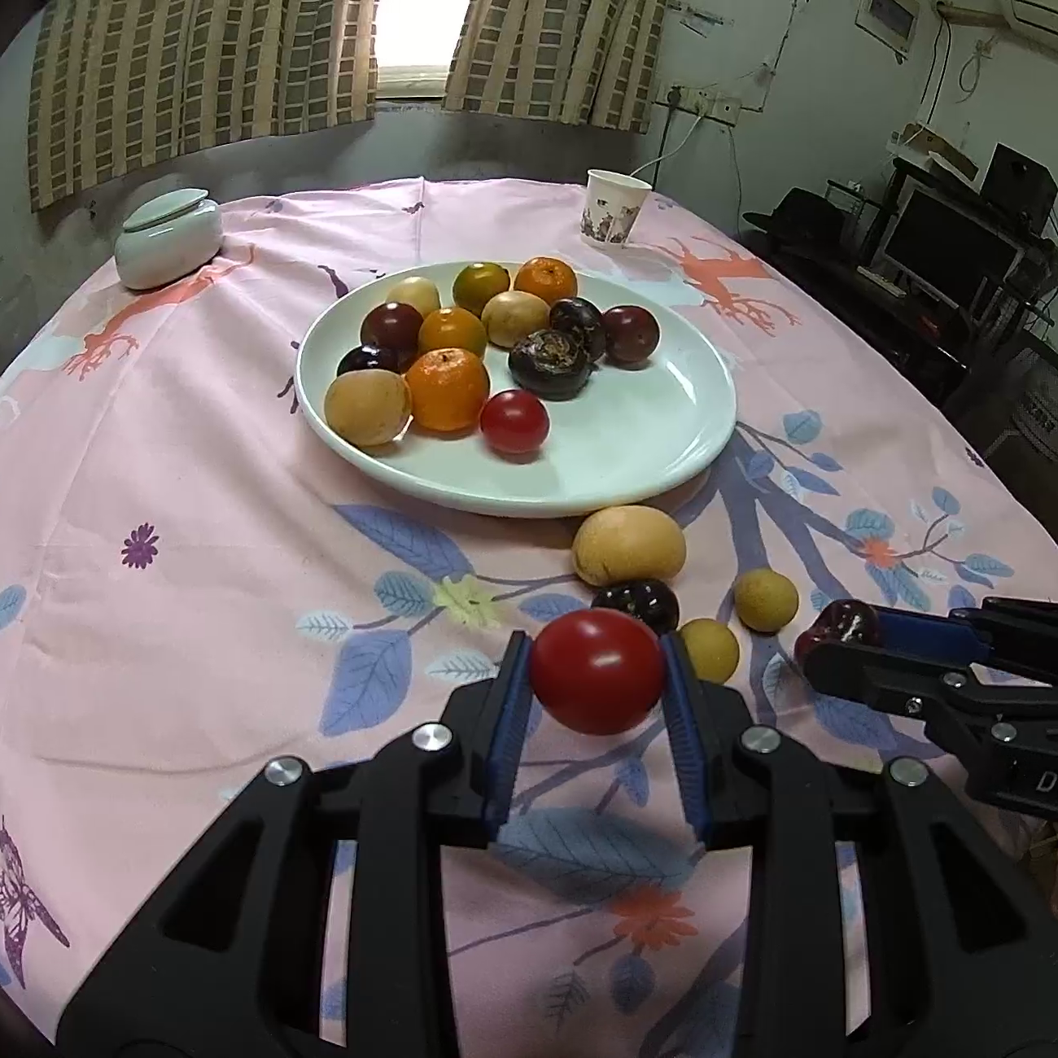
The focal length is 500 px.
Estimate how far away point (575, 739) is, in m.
0.164
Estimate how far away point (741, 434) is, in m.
0.305
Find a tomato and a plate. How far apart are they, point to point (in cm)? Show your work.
Tomato: at (596, 670), depth: about 10.2 cm
Plate: at (709, 383), depth: about 30.1 cm
Difference across the image: about 13.6 cm
Depth difference = 30.1 - 10.2 = 19.9 cm
Total distance = sqrt(difference across the image^2 + depth difference^2) = sqrt(13.6^2 + 19.9^2) = 24.1 cm
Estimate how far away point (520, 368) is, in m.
0.276
